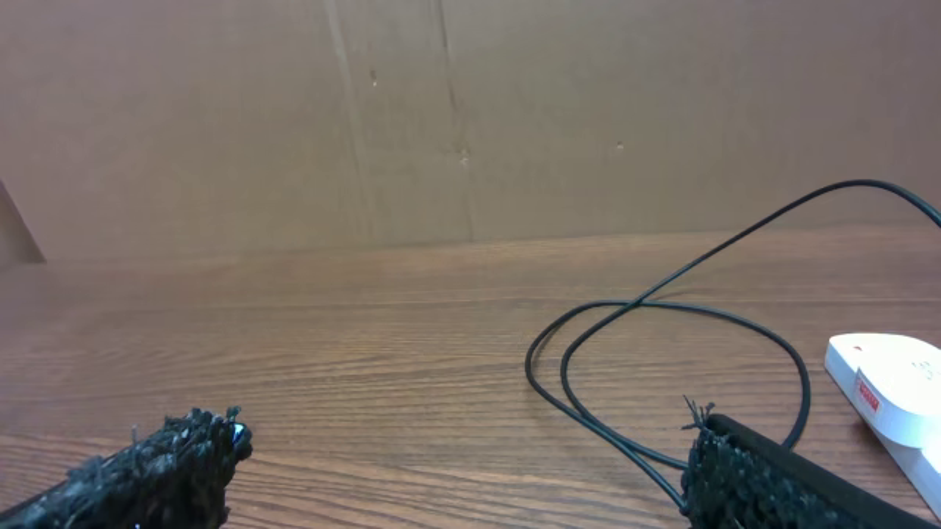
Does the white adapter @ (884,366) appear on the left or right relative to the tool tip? right
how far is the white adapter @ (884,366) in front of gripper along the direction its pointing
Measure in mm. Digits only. 155
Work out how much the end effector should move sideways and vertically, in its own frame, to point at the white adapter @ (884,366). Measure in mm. 242 to the right, 98 down
